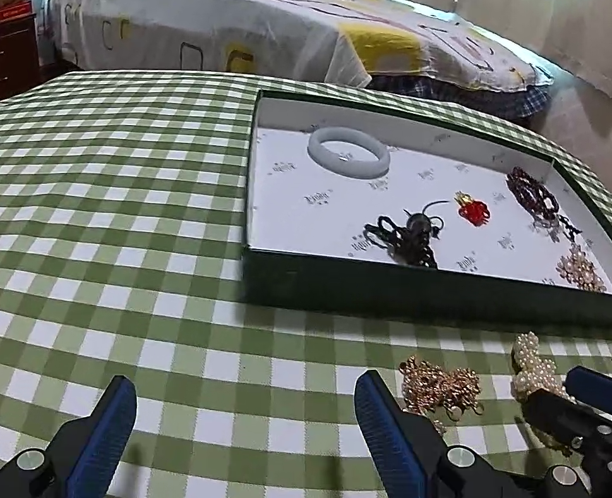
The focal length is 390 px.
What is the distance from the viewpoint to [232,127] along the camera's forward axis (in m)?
0.331

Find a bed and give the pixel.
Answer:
(242, 18)

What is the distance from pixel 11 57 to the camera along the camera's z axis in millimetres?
1340

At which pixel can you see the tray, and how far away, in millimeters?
(431, 296), 187 millimeters

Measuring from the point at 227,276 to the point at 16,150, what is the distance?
244 millimetres

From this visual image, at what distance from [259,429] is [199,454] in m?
0.026

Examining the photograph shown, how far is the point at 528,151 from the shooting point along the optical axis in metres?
0.362

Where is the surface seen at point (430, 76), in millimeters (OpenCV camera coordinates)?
(270, -360, 727)

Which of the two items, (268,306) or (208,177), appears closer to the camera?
(268,306)

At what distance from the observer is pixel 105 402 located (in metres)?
0.088

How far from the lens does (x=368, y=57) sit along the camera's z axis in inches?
23.17

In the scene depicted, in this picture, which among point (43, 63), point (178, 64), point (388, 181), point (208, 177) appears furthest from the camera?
point (43, 63)

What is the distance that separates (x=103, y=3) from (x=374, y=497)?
153.8cm

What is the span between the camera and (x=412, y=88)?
27.71 inches

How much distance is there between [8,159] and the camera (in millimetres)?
251

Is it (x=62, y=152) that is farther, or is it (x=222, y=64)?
(x=222, y=64)

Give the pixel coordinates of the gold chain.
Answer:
(441, 388)

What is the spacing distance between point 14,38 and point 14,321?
202.3 centimetres

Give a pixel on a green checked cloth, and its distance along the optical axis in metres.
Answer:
(52, 252), 0.185 metres

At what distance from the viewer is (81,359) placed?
143mm

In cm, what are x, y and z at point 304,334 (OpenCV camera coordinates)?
(0.0, 4.0, 17.9)
